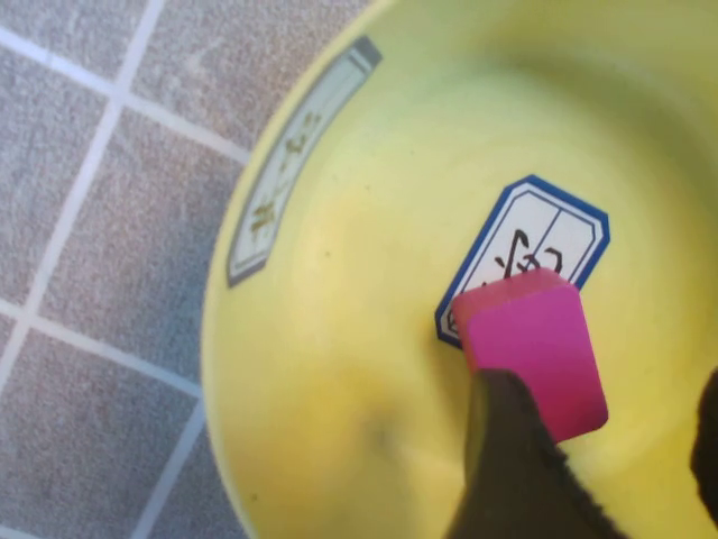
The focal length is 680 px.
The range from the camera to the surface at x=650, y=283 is 139 mm.
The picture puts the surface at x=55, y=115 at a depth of 131 mm.
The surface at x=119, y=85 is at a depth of 131 mm.
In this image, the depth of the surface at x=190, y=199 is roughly 136 mm.
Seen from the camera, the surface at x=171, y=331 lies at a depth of 142 mm.
